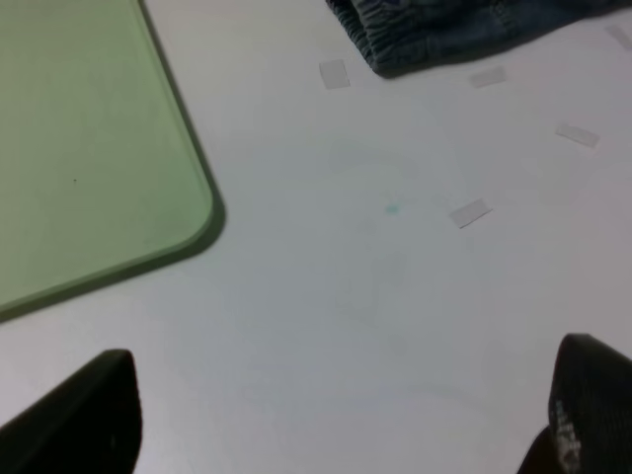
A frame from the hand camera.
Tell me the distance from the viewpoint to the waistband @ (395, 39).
45.1 cm
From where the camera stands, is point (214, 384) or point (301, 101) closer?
point (214, 384)
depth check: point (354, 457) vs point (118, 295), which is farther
point (118, 295)
